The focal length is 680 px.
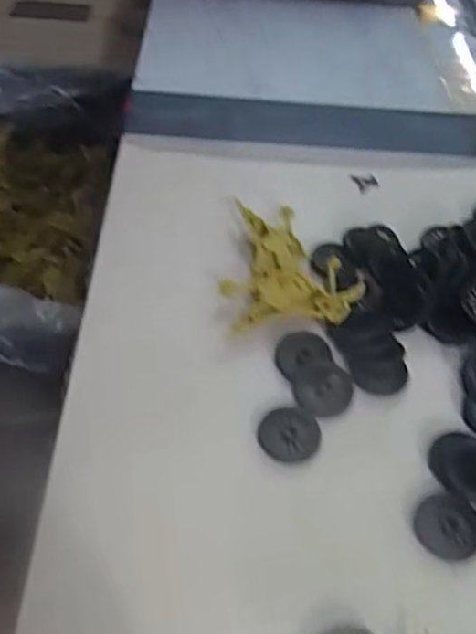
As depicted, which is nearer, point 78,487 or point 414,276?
point 78,487

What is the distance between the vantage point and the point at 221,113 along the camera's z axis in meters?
0.64

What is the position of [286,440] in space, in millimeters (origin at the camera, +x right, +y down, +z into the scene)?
(29, 73, 422)

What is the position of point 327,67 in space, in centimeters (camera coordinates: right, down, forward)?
(10.1, -28.1, 73.0)

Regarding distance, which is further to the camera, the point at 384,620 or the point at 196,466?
the point at 196,466

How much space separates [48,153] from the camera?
0.93m

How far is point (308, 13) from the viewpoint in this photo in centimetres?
78.3

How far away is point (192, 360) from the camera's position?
45.2 cm

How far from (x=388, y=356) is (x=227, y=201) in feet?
0.62

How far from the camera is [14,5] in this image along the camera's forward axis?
2.21 metres

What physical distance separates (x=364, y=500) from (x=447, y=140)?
380 mm

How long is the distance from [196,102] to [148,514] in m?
0.41

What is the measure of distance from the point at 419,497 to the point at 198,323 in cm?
17.5

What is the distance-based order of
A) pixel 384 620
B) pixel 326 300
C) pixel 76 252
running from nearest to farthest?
pixel 384 620 → pixel 326 300 → pixel 76 252

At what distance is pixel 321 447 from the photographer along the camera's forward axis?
1.389 ft

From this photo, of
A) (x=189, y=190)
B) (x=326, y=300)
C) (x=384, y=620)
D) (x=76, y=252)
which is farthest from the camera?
(x=76, y=252)

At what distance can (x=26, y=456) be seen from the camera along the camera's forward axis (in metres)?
0.67

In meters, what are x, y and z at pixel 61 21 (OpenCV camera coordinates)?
(-0.609, -1.019, 2.215)

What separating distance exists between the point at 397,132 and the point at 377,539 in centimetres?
39.2

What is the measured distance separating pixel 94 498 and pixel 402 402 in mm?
196

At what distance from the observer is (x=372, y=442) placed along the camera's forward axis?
0.42 metres

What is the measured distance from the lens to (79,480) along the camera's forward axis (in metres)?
0.40

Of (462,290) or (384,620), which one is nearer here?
(384,620)
